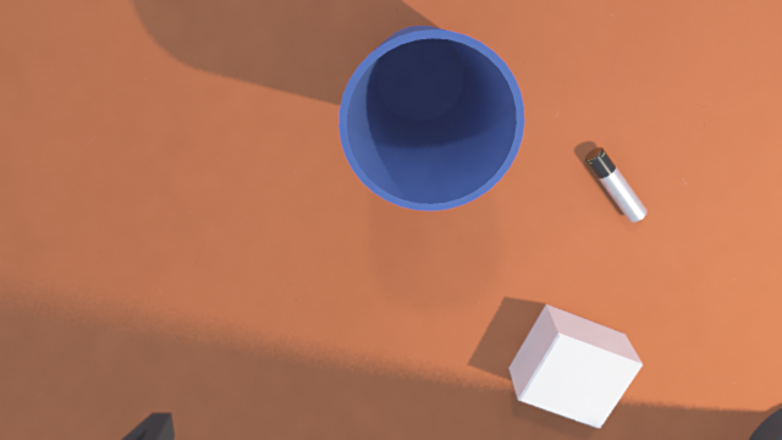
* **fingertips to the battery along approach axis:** 23.6 cm
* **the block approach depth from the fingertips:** 21.2 cm
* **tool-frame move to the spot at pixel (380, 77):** Left by 2.0 cm, then up by 0.4 cm, then forward by 24.4 cm
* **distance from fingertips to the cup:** 24.3 cm
